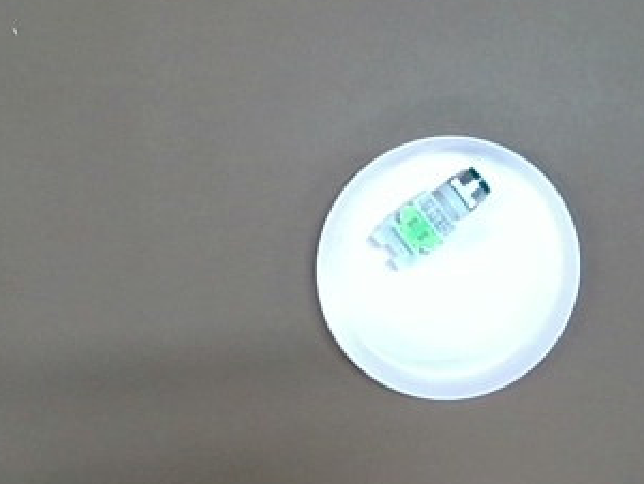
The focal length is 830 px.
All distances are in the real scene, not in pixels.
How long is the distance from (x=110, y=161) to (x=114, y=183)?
0.01m

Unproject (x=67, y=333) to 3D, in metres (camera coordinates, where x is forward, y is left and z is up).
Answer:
(0.606, 0.187, -0.067)

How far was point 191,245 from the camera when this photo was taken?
1.974 ft

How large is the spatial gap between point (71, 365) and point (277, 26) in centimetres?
28.3

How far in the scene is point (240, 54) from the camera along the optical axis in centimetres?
59.6

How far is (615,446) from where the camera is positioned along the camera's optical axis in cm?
59.7

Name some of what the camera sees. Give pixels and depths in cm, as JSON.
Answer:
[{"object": "white plate", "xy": [450, 268], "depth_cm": 59.6}]

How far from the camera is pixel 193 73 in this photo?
0.60 m

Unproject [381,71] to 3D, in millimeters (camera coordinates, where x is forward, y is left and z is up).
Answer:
(593, -42, 116)

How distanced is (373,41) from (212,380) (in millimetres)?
265

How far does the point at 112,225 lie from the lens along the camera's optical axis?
60.3 centimetres

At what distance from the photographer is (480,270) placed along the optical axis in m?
0.59

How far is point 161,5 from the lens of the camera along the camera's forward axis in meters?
0.60

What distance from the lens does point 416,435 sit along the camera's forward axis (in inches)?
23.68

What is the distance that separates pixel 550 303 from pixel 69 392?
0.36 meters
